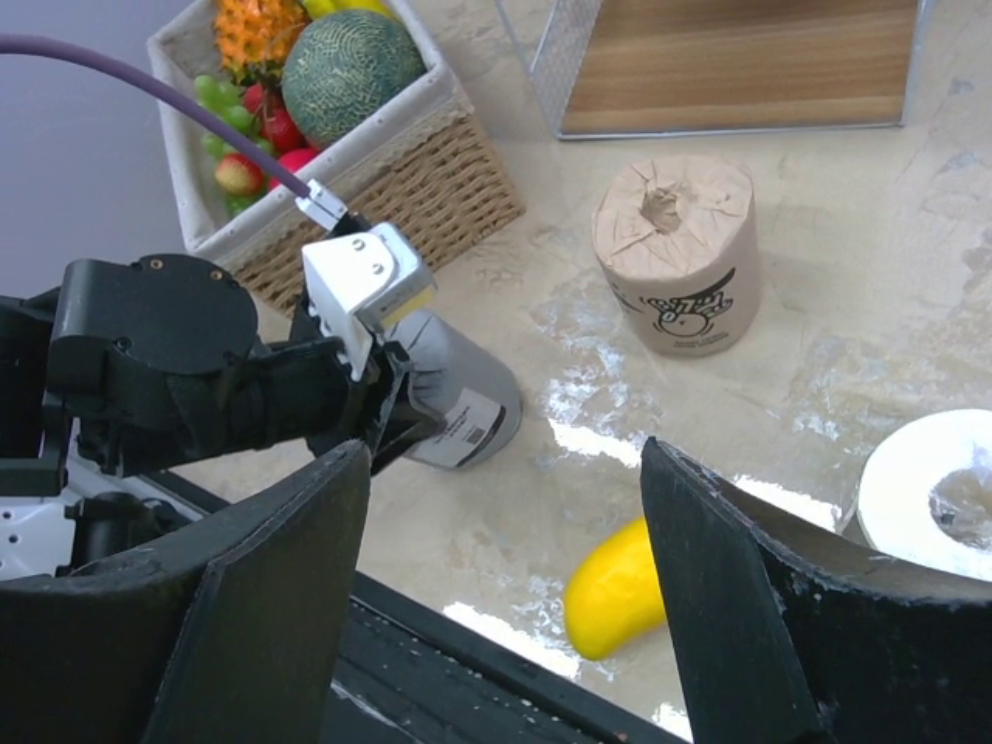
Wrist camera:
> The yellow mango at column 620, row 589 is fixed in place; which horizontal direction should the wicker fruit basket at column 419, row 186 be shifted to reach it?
right
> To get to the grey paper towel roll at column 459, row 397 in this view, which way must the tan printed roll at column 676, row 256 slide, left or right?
left
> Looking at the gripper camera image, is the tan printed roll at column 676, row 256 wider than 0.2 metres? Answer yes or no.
No
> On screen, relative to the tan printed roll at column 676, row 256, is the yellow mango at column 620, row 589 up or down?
down
